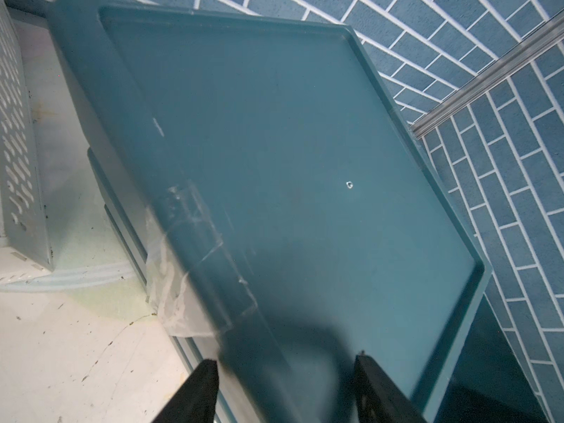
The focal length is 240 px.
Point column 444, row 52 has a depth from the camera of 0.49 m.
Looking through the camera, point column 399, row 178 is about 0.16 m away.
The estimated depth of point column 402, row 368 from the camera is 0.11 m.
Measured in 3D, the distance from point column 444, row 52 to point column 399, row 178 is 0.50 m.
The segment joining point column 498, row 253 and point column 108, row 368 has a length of 0.77 m.
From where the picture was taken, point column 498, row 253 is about 0.56 m away.
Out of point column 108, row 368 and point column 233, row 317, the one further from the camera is point column 108, row 368.
